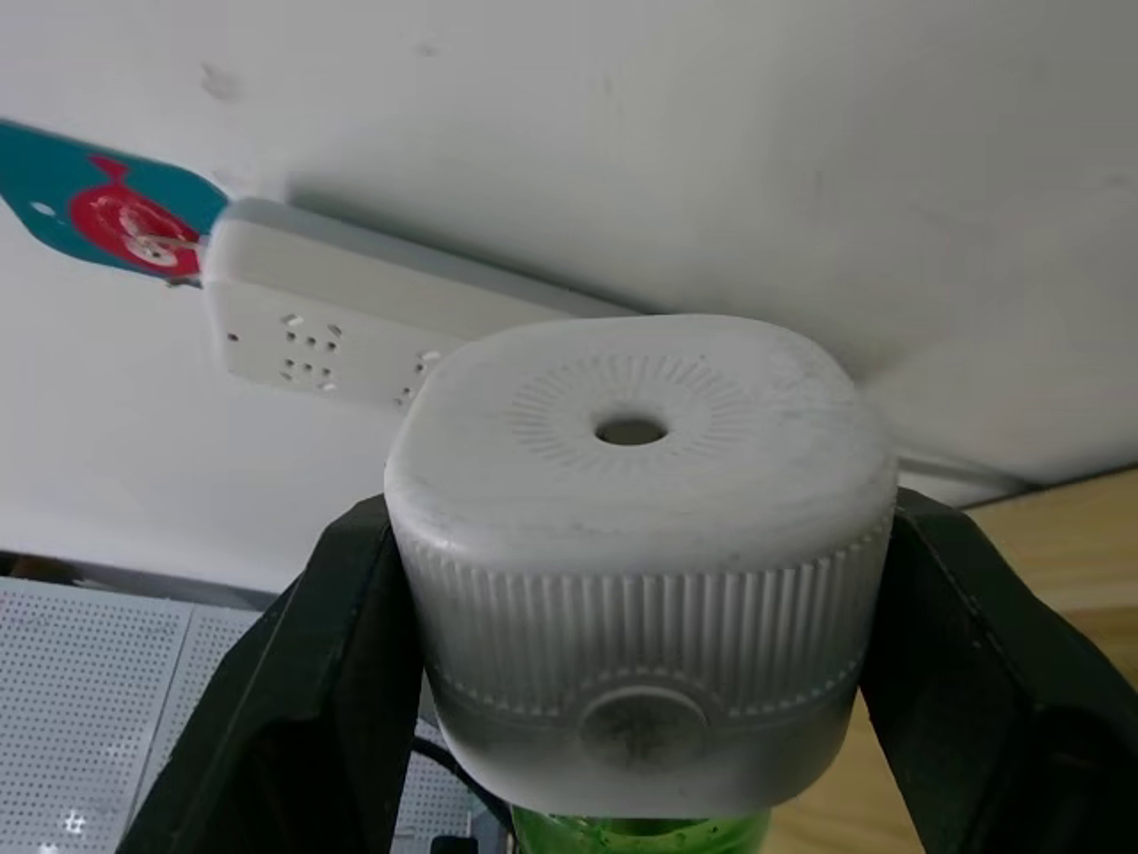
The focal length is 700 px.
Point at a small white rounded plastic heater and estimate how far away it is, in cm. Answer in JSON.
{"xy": [642, 506], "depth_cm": 6.6}
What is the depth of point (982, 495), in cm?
34.3
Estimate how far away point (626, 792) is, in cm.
7.5
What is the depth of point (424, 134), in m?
0.176
